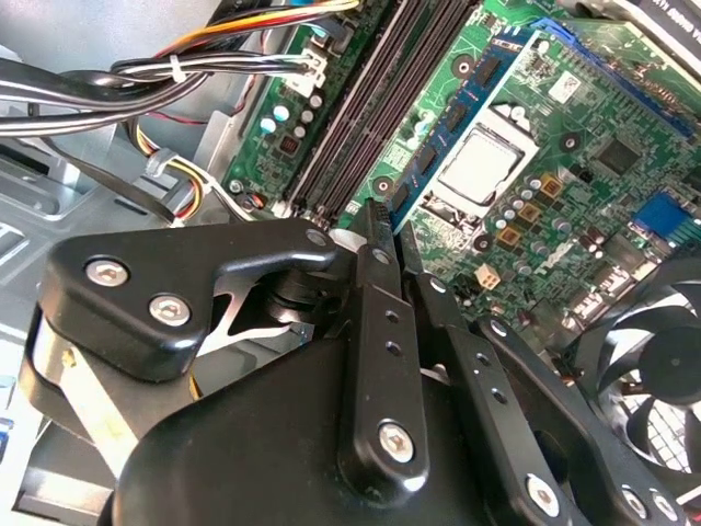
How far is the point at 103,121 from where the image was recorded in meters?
0.17

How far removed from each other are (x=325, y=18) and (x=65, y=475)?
0.22 meters

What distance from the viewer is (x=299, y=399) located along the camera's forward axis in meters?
0.07

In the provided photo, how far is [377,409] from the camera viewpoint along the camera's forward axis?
70mm

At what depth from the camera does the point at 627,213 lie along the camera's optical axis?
0.855ft

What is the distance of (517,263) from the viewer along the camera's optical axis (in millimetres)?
278

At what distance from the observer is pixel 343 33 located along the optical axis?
187mm

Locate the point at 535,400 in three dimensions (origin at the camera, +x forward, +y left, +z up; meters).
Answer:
(0.105, -0.045, -0.034)

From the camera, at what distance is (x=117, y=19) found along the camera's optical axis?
220 mm

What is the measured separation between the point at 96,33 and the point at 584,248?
0.30 metres

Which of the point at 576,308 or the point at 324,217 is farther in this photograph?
the point at 576,308

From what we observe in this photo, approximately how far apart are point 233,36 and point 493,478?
0.562ft

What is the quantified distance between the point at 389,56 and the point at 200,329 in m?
0.18

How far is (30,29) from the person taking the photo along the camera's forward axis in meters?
0.22

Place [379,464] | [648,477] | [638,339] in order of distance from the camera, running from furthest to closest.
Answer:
[638,339] > [648,477] > [379,464]

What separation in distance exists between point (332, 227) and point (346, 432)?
0.20 meters

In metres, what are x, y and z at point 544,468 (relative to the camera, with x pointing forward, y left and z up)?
(0.074, -0.034, -0.036)

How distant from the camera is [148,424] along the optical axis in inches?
2.61

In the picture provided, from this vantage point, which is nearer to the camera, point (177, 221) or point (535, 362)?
point (535, 362)

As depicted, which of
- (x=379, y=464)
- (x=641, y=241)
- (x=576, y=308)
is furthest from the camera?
(x=576, y=308)

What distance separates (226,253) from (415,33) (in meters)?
0.17

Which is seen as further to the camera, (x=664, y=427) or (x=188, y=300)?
(x=664, y=427)

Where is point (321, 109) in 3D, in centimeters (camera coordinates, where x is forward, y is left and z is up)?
(22.4, 1.4, 7.8)
